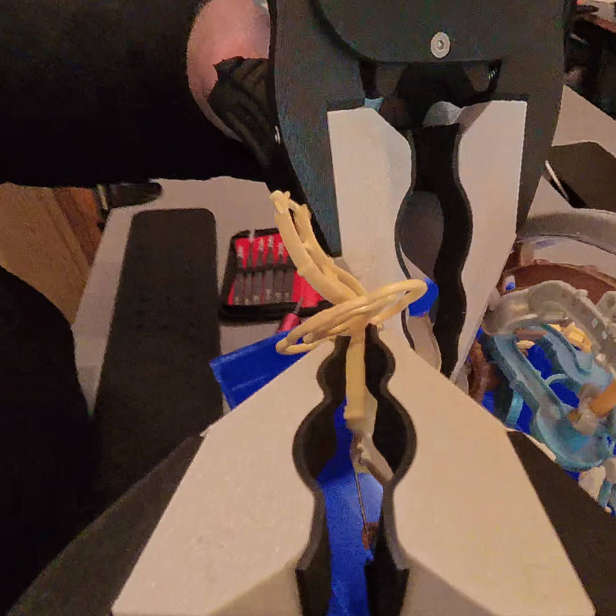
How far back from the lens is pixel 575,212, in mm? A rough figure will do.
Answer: 163 mm
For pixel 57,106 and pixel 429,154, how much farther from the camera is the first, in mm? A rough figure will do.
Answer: 123 mm
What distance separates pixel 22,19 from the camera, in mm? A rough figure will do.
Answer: 296 mm
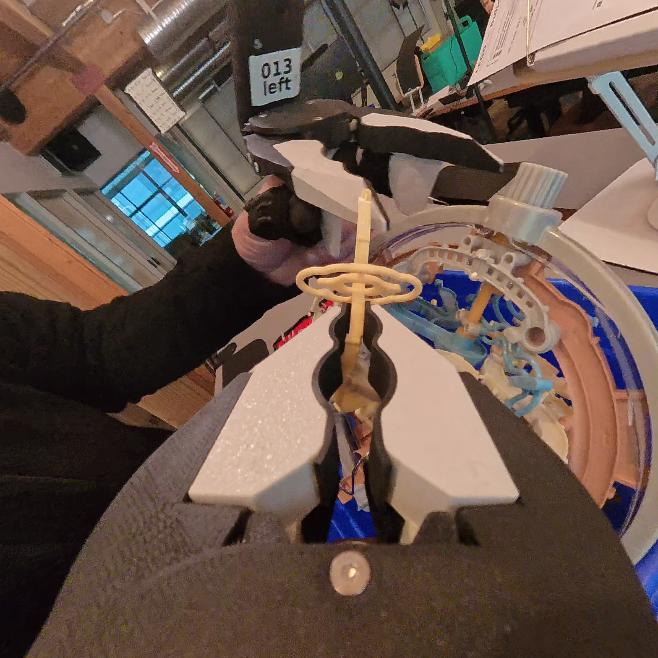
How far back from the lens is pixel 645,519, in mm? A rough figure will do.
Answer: 113 mm
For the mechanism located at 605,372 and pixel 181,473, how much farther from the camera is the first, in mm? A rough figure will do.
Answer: 55 mm
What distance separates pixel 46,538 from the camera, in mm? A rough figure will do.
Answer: 225 mm
